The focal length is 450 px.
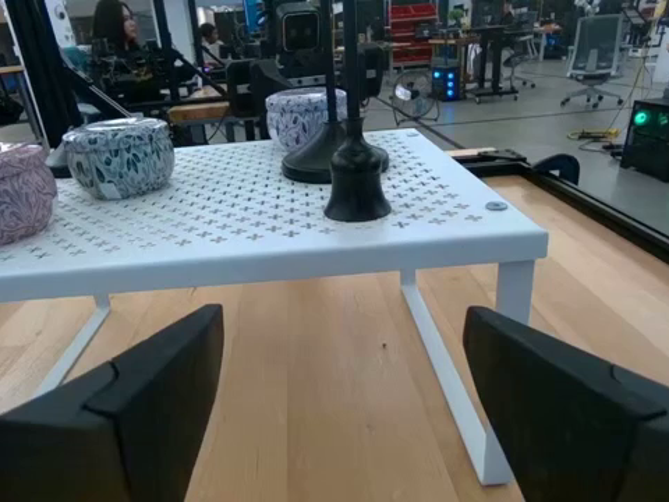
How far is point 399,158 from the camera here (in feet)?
0.994

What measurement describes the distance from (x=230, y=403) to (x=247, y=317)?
110 mm

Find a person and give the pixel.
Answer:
[121,21]

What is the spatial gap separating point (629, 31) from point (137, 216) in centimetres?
638.4

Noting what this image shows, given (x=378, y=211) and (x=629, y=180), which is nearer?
(x=378, y=211)

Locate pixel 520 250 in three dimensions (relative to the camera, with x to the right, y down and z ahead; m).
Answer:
(0.074, 0.000, 0.186)

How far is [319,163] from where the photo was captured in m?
0.264

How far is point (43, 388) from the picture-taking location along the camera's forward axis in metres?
0.339

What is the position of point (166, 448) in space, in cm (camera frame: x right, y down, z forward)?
(-2.8, 3.2, 7.3)

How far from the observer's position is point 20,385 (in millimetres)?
345

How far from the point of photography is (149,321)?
42.0 cm

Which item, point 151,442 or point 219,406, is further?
point 219,406

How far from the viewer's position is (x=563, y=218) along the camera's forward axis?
581mm

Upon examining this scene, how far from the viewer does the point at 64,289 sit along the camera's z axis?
17.9 centimetres

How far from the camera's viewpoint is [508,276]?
19.5cm

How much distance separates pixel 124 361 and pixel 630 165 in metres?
3.938

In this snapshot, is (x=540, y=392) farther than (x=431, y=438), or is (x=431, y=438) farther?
(x=431, y=438)

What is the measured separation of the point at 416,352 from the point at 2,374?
0.343 meters
